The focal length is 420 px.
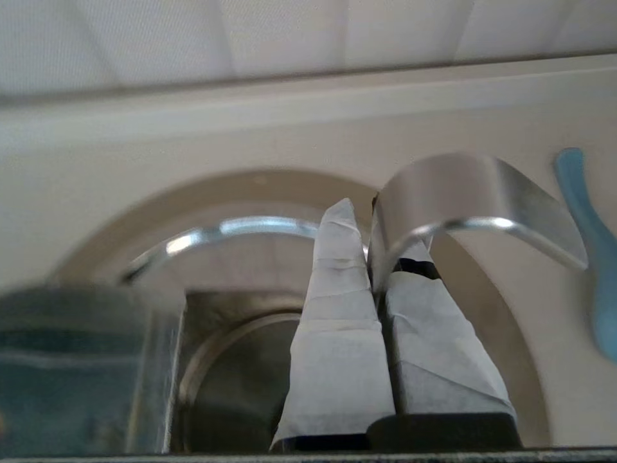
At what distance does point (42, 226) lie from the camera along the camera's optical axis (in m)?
0.29

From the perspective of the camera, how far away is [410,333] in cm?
7.8

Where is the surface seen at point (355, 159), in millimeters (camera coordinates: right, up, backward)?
(35, 54, -306)

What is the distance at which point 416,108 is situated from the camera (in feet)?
1.03

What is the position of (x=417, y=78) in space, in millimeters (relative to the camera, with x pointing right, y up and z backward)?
(80, 113, -299)

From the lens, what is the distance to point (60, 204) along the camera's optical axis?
0.960ft

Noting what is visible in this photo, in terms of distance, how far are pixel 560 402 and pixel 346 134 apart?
225 millimetres

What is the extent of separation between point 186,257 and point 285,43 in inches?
6.23

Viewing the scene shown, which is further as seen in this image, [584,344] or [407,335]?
[584,344]

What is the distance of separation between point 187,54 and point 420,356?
272 millimetres

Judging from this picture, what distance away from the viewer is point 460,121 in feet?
1.05

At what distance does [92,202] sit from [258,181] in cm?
11.4

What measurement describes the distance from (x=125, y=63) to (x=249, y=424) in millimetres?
243

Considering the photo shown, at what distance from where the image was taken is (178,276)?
0.874 feet

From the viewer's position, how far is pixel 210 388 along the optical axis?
239 mm

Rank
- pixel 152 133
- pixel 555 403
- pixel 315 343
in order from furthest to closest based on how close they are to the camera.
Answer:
pixel 152 133, pixel 555 403, pixel 315 343

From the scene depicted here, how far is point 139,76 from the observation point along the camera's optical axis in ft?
0.96

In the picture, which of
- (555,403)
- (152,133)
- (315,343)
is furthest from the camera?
(152,133)

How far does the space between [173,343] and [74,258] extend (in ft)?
0.29

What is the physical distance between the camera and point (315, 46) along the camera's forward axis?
0.29 meters

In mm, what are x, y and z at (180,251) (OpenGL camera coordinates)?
(-82, -13, -275)

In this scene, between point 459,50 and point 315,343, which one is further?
point 459,50
